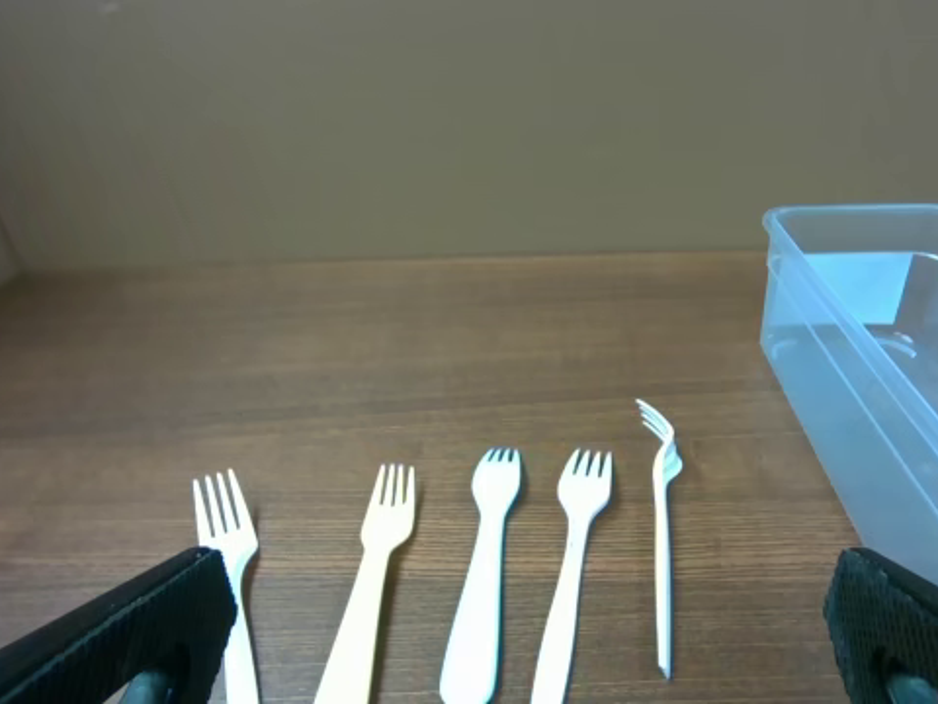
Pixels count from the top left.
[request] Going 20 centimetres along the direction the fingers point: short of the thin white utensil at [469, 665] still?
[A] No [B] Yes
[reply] A
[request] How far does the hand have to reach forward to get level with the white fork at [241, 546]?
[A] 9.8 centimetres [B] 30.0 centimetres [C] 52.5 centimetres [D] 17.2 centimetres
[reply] D
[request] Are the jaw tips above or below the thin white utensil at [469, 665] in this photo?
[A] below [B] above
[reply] B
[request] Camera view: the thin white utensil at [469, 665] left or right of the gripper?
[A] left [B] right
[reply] A
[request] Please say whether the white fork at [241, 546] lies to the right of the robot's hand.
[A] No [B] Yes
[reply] A
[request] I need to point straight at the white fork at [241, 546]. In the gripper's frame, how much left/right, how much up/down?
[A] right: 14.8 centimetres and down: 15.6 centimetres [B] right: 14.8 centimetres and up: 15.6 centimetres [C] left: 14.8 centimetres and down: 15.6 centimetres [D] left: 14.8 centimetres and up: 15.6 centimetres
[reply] C
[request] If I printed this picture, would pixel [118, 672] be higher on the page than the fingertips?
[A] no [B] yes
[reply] A
